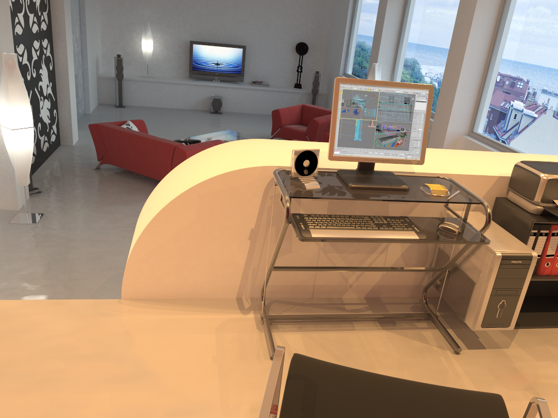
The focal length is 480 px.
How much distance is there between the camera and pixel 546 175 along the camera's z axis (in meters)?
2.28

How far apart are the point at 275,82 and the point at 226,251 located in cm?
1070

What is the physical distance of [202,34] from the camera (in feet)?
38.7

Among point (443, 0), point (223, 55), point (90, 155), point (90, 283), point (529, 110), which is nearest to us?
point (90, 283)

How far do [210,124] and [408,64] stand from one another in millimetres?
4479

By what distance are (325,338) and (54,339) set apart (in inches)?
47.8

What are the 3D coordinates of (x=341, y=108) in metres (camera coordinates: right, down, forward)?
(0.27, -0.44, 2.09)

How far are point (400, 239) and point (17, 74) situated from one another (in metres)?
4.45

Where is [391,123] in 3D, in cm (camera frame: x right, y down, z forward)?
(50, -38, 215)

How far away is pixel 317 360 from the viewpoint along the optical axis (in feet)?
4.66

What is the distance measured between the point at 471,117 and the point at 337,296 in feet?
14.2

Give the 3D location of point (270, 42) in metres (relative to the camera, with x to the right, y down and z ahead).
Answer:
(-0.23, -4.18, 12.13)

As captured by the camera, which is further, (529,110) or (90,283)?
(529,110)

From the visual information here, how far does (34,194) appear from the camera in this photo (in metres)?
6.07

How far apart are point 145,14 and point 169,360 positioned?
1107 cm

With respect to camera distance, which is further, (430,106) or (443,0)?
(443,0)

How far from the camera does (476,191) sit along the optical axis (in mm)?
2529

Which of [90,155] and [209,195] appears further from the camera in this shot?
[90,155]

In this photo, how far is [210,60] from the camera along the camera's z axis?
466 inches

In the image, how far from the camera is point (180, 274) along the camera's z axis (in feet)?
7.99

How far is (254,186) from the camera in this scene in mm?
2316

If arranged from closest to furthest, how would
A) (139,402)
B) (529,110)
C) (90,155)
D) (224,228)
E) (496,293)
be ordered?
(139,402)
(496,293)
(224,228)
(529,110)
(90,155)

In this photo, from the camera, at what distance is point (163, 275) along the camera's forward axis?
7.95ft
